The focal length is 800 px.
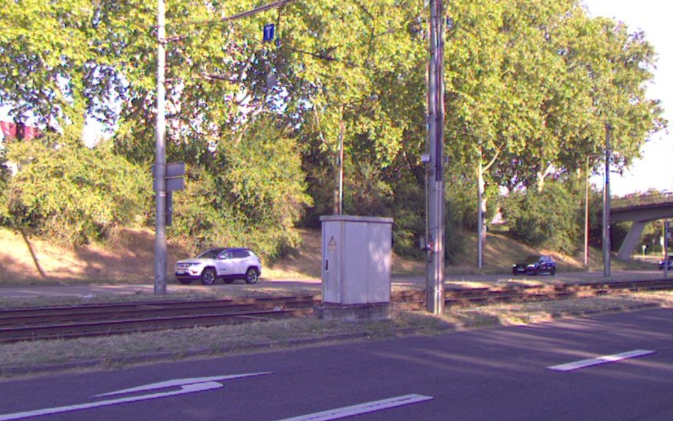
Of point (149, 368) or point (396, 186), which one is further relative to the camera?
point (396, 186)

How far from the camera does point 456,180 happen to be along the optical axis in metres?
70.2

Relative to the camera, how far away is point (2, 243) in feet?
118

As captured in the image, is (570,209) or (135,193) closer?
(135,193)

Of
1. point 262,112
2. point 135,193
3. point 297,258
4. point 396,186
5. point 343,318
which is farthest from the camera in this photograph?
point 396,186

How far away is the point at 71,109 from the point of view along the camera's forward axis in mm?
39427

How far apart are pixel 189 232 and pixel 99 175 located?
859 centimetres

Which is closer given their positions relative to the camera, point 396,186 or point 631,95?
point 396,186

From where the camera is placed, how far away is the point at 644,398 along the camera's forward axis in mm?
8198

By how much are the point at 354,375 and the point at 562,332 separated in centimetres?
641

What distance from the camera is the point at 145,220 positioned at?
48513 millimetres

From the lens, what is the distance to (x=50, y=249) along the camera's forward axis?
36.9 m

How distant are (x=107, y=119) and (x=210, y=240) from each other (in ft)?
30.6

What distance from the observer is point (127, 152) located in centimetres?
4604

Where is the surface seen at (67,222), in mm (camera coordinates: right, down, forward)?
(-12932, 515, 37386)

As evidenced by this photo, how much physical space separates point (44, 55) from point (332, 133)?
2971 cm

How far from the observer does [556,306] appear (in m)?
18.5

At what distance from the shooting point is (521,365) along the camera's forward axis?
10.3 m

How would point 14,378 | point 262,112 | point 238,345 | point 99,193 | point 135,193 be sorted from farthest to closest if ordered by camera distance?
point 262,112
point 135,193
point 99,193
point 238,345
point 14,378

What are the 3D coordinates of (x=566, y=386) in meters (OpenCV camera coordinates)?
(2.46, 1.84, 8.89)

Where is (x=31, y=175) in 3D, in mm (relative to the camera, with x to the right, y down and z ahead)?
(-14444, -1616, 36750)

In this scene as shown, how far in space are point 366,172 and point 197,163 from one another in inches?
583

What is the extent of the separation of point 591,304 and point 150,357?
43.3 feet
